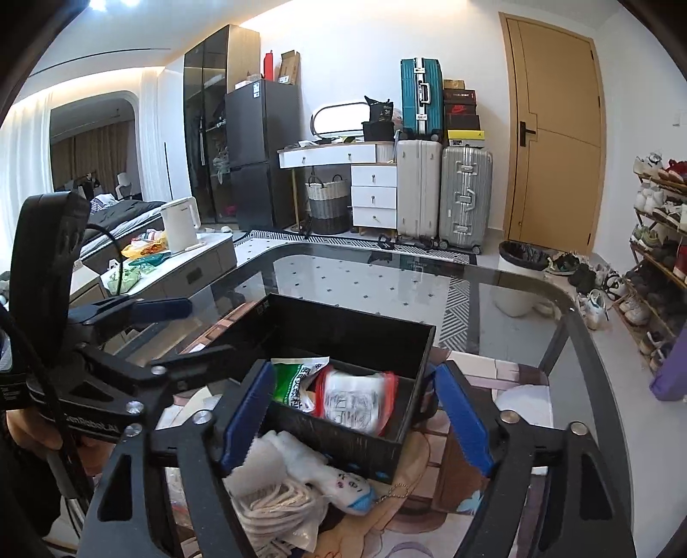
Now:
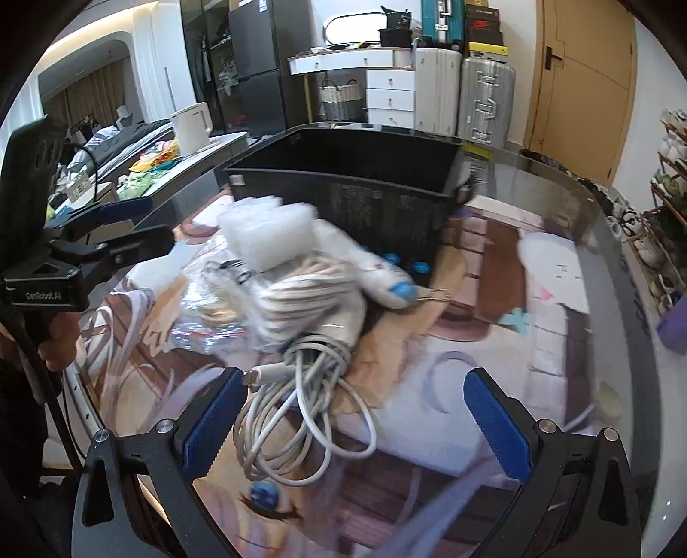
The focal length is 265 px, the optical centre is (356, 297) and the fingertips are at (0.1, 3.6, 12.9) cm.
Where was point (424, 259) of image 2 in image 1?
[382, 470]
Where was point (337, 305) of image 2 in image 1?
[302, 521]
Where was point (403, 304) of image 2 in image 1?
[361, 514]
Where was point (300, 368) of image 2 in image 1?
out of view
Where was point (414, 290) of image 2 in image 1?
[371, 501]
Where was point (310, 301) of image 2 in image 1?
[279, 526]
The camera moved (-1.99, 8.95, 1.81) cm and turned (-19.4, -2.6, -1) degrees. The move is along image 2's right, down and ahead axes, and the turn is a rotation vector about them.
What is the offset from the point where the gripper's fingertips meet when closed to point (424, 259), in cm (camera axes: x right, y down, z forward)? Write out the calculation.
Match in image 1: (382, 470)
Lens distortion: too large to triangulate
Depth ~ 17.1 cm
Right of the camera ~ 4.5 cm
Down from the camera ~ -2.6 cm
From the fingertips = (right, down, depth) - fingertips = (4.5, -2.6, 17.1) - (0.1, 3.6, 12.9) = (4.4, -6.2, 4.2) cm
If I closed now, would that point be between the fingertips? no
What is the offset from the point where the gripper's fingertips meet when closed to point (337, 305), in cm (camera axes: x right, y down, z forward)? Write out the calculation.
Match in image 1: (302, 521)
Lens distortion: too large to triangulate
Depth ~ 13.9 cm
Right of the camera = (x - centre x) * depth / focal length = (337 - 356) * 13.9 / 265 = -1.0 cm
Down from the camera = (y - centre y) * depth / focal length = (305 - 297) * 13.9 / 265 = 0.4 cm
From the fingertips = (right, down, depth) - fingertips = (-1.0, 0.4, 13.9) - (0.1, 3.6, 12.9) = (-1.1, -3.2, 1.0) cm
If I closed now, would that point be between the fingertips? no
